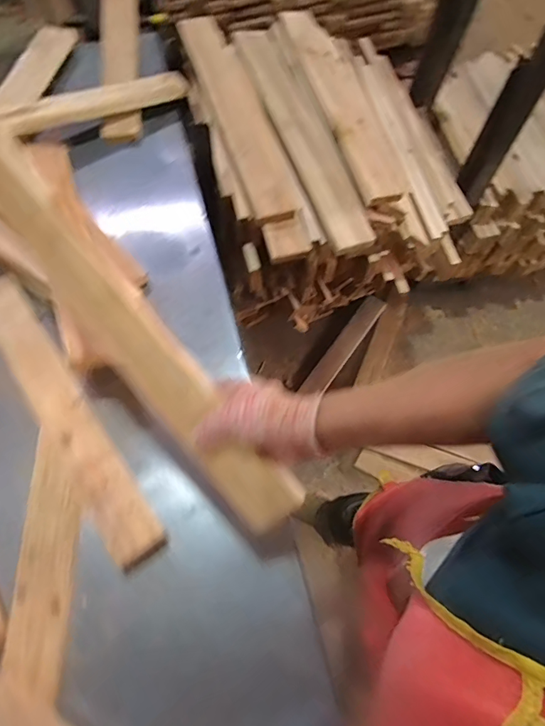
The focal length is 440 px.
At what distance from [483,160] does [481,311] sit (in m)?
0.653

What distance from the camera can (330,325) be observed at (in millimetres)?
1472

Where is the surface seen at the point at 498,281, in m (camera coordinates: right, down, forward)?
(0.851, -0.302, 1.718)

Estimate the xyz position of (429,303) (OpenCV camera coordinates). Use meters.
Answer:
(0.587, -0.221, 1.699)

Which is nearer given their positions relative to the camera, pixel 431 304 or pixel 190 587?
pixel 190 587

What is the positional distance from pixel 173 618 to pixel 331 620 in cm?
83.5

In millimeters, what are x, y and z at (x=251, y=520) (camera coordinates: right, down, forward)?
(-24, 175, 479)

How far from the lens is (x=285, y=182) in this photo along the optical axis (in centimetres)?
83.6

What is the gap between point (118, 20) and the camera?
40.04 inches

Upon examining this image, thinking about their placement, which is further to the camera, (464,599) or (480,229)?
(480,229)

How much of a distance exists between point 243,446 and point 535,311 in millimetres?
1657

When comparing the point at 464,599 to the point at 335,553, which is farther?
the point at 335,553

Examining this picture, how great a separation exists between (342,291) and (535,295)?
2.877ft

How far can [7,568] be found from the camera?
1.860 feet

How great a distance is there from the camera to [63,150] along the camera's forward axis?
84.8 centimetres

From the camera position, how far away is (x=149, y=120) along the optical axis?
36.38 inches

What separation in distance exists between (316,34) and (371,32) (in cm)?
125.8

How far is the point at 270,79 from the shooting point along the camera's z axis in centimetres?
93.1

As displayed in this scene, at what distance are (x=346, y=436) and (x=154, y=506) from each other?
32.3 cm

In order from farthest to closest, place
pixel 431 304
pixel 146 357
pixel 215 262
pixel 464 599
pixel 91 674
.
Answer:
pixel 431 304 → pixel 215 262 → pixel 91 674 → pixel 146 357 → pixel 464 599

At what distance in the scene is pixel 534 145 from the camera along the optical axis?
1294mm

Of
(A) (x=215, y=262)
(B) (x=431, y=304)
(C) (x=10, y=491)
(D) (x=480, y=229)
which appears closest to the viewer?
(C) (x=10, y=491)

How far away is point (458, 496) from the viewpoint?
1.834 feet
